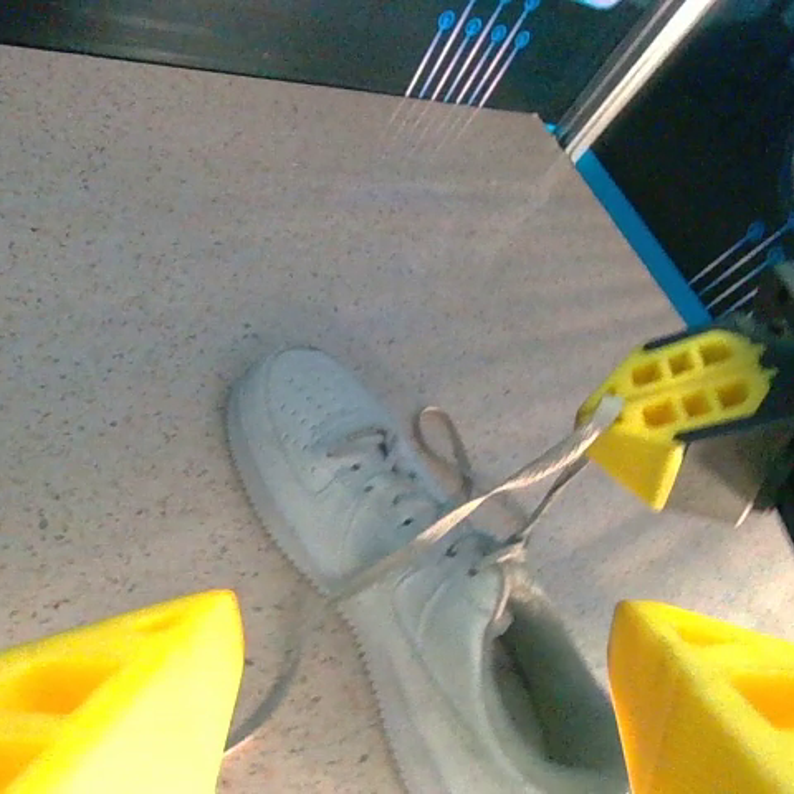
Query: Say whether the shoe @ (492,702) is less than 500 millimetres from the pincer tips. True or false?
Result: true
